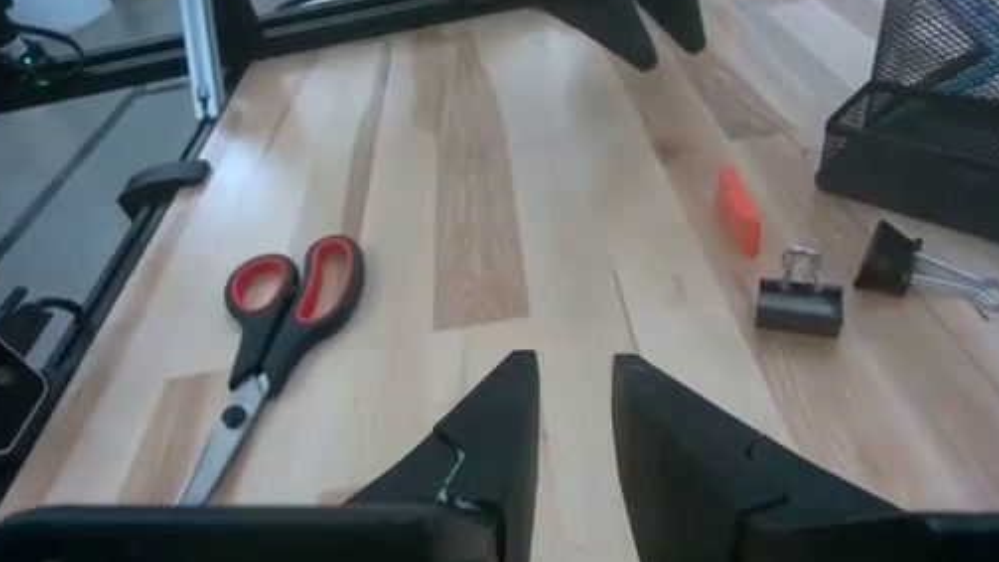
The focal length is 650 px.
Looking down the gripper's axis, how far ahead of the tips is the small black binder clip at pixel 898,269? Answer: 15.8 cm
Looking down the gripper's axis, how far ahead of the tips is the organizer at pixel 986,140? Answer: 17.6 cm
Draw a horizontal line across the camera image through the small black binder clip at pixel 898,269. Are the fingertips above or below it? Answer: below
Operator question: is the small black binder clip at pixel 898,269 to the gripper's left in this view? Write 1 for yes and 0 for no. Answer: 0
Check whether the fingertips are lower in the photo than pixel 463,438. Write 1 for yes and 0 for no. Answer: 0
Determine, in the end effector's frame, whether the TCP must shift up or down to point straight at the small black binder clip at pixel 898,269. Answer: down
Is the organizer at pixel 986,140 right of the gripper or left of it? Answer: right
